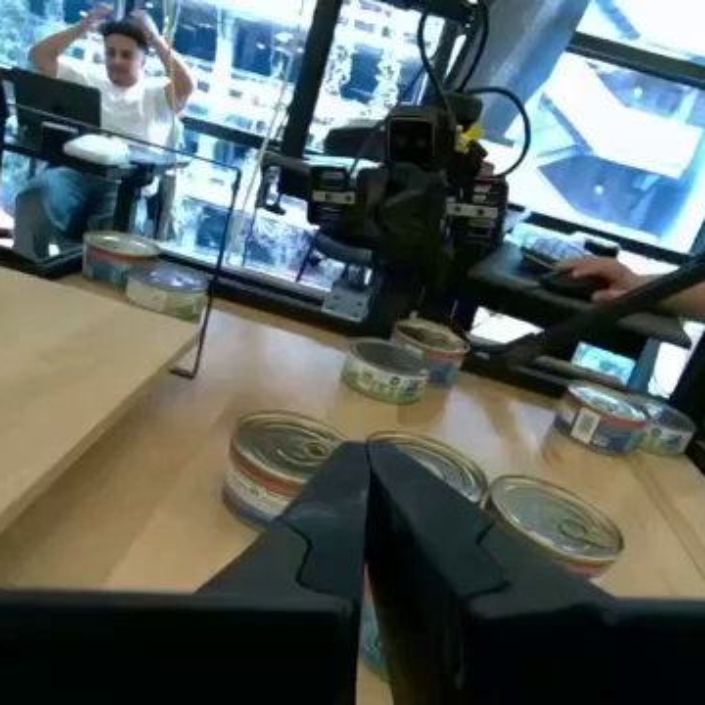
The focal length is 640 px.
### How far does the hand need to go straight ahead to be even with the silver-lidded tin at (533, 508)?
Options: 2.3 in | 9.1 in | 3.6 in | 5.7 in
9.1 in

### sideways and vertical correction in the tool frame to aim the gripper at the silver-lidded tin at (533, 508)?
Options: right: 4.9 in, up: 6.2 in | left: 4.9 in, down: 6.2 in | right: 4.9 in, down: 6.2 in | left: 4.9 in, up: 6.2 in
right: 4.9 in, down: 6.2 in

